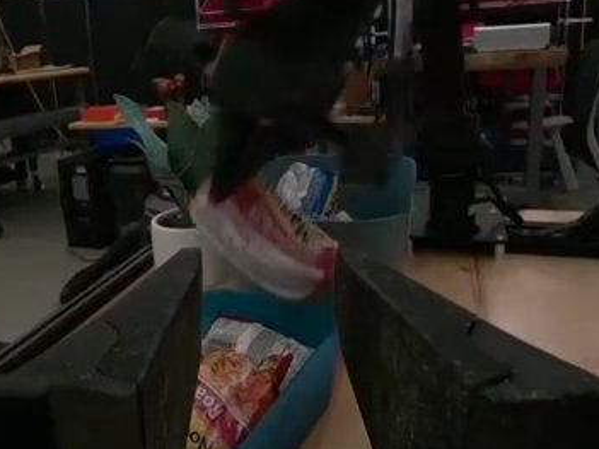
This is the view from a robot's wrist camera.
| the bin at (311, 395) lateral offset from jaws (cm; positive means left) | -5 |
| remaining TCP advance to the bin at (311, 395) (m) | 0.22 |
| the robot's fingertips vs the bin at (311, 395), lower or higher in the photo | higher |
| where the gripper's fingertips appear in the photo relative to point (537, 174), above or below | below |
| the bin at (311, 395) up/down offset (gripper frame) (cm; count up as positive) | -22 |
